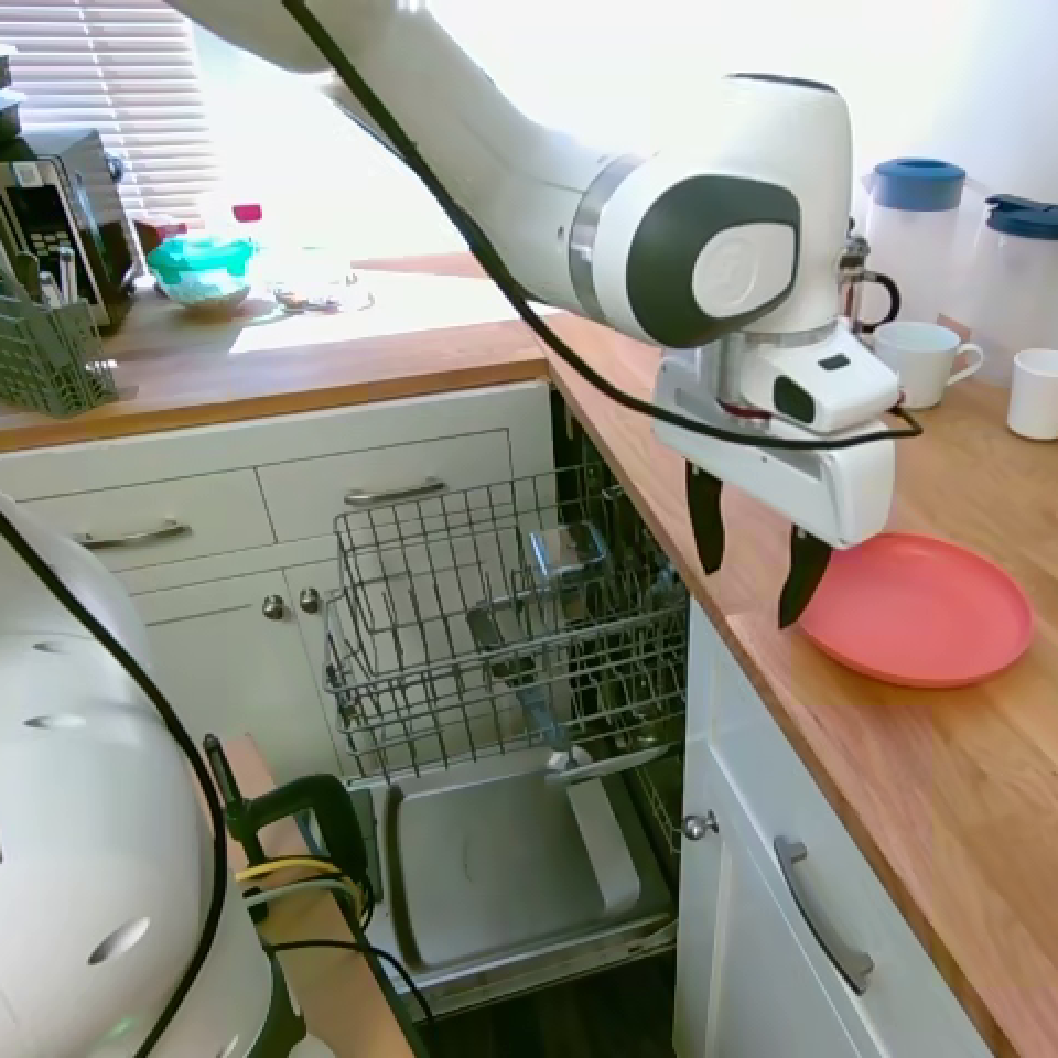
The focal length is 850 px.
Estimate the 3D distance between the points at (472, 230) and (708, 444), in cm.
21.5
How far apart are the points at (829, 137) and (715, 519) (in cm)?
28.6
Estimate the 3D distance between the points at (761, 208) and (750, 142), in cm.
4.1
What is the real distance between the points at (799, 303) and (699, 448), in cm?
15.0
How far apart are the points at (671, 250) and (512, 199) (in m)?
0.114
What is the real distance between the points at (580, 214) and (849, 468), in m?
0.205
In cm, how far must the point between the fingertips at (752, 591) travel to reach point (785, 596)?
5.2
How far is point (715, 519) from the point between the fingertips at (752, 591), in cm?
6.2
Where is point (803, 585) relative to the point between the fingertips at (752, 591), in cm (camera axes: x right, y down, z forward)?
2.8, -0.9, -6.1
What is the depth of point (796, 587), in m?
0.588
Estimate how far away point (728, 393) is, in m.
0.528
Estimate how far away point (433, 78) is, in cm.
39.7
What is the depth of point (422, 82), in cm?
39.3
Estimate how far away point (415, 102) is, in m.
0.396
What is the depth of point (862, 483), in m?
0.504
